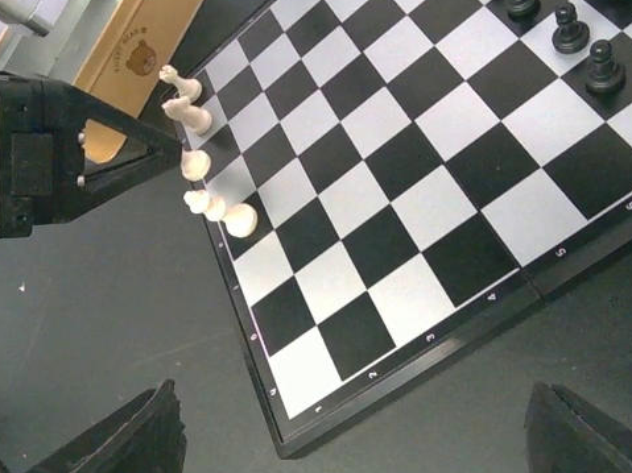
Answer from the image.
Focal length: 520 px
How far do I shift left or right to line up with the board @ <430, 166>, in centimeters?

3.9 centimeters right.

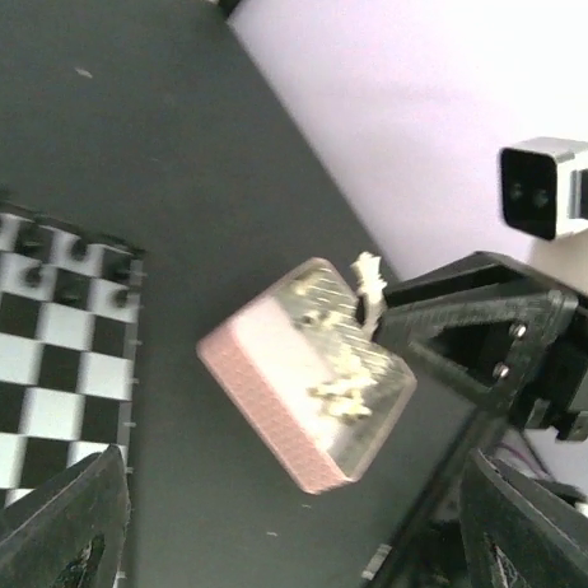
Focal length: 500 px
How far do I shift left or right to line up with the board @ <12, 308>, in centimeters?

19.3 centimeters left.

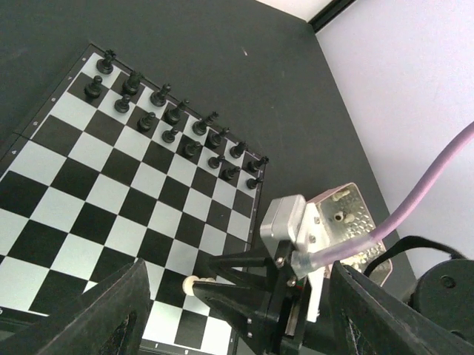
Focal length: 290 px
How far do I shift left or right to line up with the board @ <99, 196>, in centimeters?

13.5 centimeters left.

